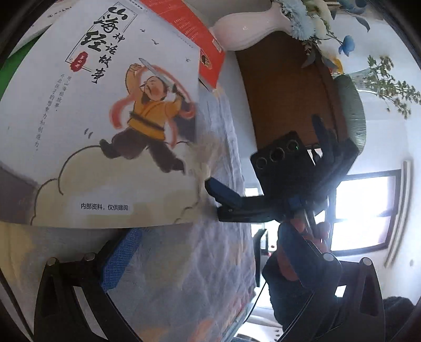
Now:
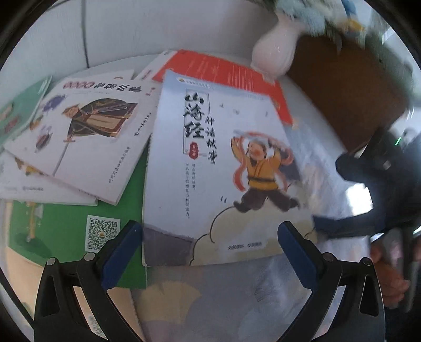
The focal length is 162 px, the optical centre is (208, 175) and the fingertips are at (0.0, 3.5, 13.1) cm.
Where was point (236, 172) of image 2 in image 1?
[119, 103]
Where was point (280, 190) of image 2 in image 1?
[166, 144]
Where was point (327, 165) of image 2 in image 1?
[232, 146]
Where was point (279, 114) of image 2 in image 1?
[201, 70]
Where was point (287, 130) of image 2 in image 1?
[203, 89]
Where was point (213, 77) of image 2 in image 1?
[162, 11]
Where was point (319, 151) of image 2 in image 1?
[229, 127]
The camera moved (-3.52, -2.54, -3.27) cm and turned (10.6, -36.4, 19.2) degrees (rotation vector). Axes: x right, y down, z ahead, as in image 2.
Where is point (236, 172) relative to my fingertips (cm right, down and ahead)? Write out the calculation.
In image 1: (119, 103)
Lens distortion: too large to triangulate
Depth by eye ≈ 16.4 cm
Right of the camera = (x − centre x) × depth ÷ focal length = (236 − 208) × 16.4 ÷ 162 = 2.8 cm
Down from the camera = (y − centre y) × depth ÷ focal length = (172 − 175) × 16.4 ÷ 162 = -0.3 cm
From the fingertips = (right, down, depth) − fingertips = (2.8, -0.3, 16.4) − (0.0, 3.5, 13.1) = (2.8, -3.8, 3.3) cm
Between the fingers? no
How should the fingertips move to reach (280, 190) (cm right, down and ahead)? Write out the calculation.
In image 1: (166, 144)
Lens distortion: too large to triangulate
Depth by eye ≈ 17.3 cm
Right of the camera ≈ 8.3 cm
Down from the camera ≈ 1.7 cm
From the fingertips = (right, down, depth) − fingertips = (8.3, 1.7, 17.3) − (0.0, 3.5, 13.1) = (8.3, -1.8, 4.2) cm
Between the fingers? no
